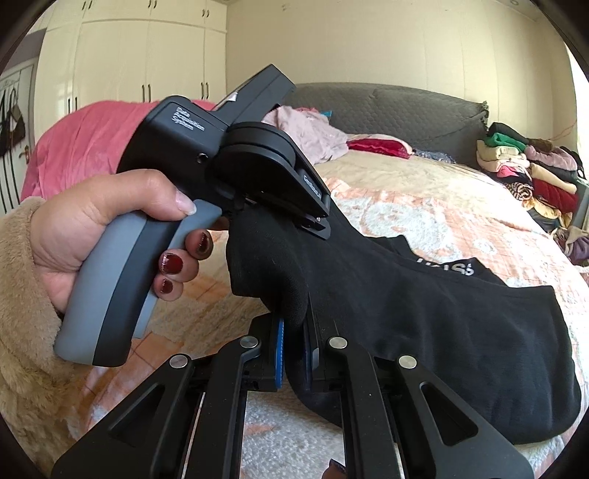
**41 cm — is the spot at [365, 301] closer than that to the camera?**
yes

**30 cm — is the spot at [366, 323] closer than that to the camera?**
yes

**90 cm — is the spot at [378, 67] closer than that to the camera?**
no

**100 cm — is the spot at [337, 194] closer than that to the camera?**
yes

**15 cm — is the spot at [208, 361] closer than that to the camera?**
yes

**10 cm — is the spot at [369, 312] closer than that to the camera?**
no

